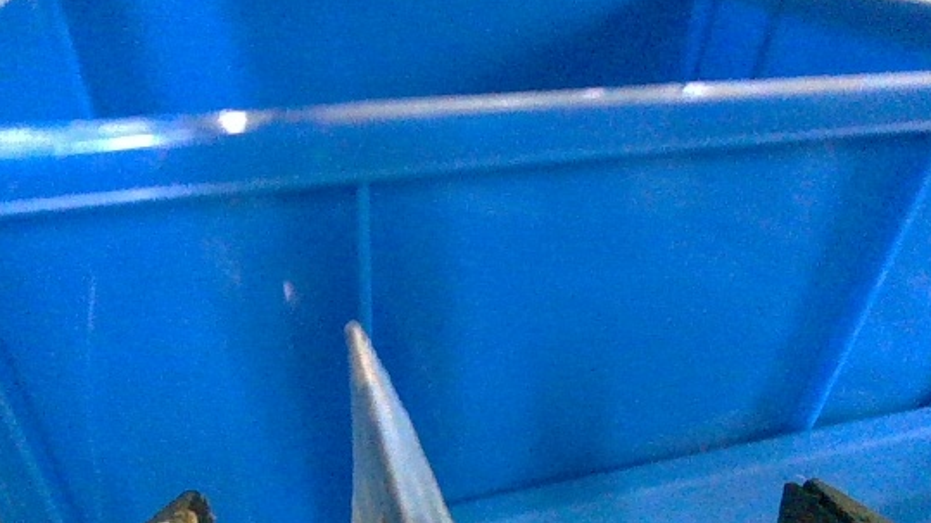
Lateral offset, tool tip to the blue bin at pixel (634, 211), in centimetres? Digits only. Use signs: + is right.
+5.1
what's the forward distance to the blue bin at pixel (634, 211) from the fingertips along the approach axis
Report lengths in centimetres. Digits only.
12.9
